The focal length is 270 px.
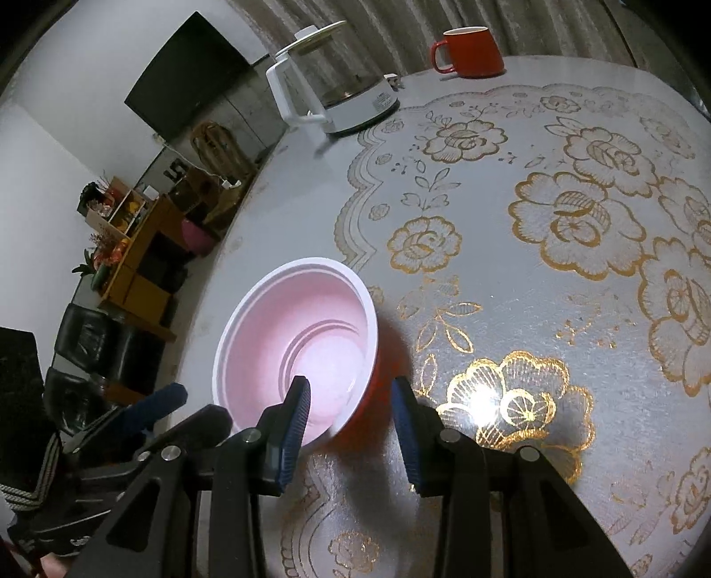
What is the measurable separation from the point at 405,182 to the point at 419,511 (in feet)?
0.843

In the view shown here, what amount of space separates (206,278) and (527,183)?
237.8 centimetres

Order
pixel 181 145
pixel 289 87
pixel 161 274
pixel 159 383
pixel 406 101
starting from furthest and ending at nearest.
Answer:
pixel 161 274, pixel 159 383, pixel 181 145, pixel 406 101, pixel 289 87

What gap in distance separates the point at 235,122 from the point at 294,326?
199.1 centimetres

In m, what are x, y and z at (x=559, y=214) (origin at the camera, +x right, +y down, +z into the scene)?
(0.149, -0.068, 0.144)

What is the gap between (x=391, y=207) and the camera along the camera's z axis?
22.5 centimetres

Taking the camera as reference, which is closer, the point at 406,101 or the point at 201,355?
the point at 201,355

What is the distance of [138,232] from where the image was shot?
182.5 centimetres

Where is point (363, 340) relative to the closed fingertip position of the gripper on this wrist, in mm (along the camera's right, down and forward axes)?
(7, -16, 44)

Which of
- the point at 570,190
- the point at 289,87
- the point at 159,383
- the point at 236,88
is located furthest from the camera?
the point at 159,383

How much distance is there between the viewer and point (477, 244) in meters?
0.169

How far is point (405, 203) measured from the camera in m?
0.220

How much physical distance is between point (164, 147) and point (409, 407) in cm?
256.8

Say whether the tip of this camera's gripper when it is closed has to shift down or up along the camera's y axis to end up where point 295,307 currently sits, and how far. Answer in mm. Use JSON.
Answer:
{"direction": "up", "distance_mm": 38}

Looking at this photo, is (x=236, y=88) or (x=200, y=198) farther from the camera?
(x=200, y=198)

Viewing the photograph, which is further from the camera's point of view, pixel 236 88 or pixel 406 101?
pixel 236 88

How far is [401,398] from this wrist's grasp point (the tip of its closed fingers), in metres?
0.034

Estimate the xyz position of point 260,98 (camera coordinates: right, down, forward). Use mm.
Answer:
(-577, -1362, 1309)

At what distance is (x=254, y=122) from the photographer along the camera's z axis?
4.848 feet

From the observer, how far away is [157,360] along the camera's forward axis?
6.421 ft

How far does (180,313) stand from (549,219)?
2.570m

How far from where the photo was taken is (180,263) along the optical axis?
238.7cm

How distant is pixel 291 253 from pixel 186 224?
239.8 cm

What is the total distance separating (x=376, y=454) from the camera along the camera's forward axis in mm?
141

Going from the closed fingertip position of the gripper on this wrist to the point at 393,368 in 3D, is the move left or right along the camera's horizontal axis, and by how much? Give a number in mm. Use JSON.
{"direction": "right", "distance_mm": 25}

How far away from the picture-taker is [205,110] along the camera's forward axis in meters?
1.328

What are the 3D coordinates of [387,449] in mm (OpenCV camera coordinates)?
(21, 80, 140)
